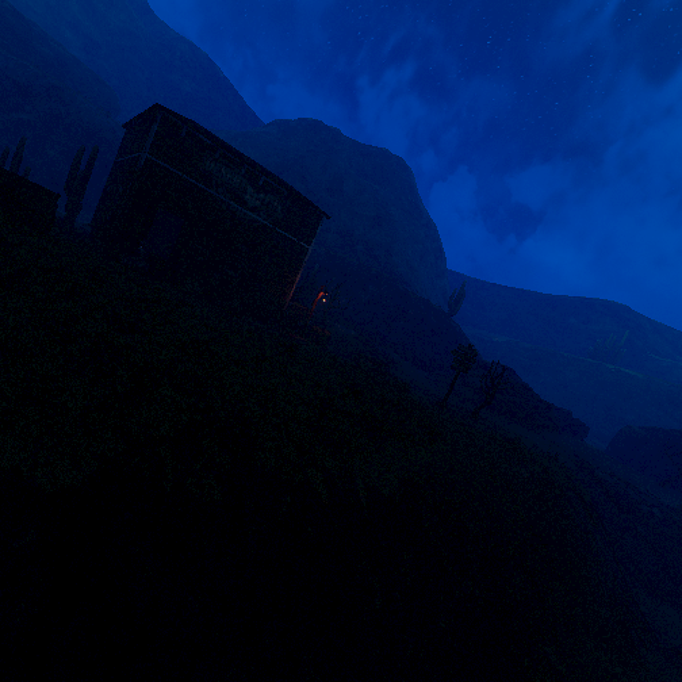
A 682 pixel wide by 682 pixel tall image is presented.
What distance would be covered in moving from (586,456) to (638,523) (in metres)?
5.13

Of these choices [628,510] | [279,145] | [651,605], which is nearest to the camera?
[651,605]

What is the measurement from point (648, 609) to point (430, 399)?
14.6 m

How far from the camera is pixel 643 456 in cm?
3909

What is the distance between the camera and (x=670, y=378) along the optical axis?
74.8 metres

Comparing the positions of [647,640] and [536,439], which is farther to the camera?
[536,439]

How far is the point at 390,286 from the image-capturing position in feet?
142

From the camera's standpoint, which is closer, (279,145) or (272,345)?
(272,345)

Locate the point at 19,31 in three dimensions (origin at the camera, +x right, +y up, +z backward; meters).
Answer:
(-35.19, 33.64, -47.54)

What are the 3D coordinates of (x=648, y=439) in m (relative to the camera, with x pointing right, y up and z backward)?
(28.41, -9.18, -41.08)

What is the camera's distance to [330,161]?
61.2 meters

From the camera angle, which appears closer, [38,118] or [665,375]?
[38,118]

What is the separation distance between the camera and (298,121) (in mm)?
70627

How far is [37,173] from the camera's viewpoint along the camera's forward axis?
126 feet

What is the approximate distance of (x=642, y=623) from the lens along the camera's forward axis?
1696 cm

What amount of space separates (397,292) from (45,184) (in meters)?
33.6

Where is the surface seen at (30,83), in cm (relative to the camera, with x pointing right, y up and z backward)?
(-2995, 2470, -4165)

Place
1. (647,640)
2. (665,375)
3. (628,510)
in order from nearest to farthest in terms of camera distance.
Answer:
(647,640), (628,510), (665,375)

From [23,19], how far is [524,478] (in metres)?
68.5

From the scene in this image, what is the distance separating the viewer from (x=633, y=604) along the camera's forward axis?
17669 millimetres

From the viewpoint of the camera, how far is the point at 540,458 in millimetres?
20481

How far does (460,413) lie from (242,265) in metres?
14.3

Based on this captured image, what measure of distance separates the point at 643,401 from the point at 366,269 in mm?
41458
